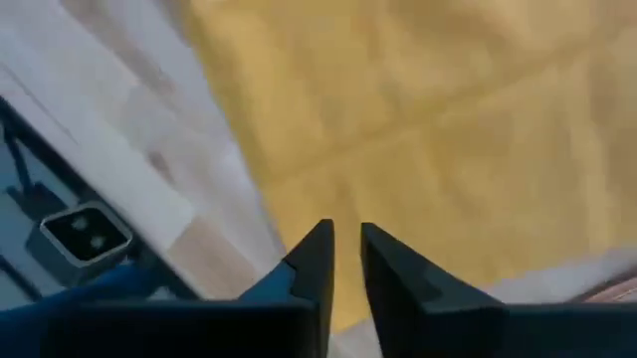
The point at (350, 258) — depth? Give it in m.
around 0.217 meters

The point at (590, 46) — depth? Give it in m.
around 0.166 meters

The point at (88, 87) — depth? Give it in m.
around 0.237 meters

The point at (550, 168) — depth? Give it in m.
around 0.181 meters

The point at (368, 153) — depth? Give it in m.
around 0.201 meters

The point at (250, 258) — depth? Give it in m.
around 0.233 meters

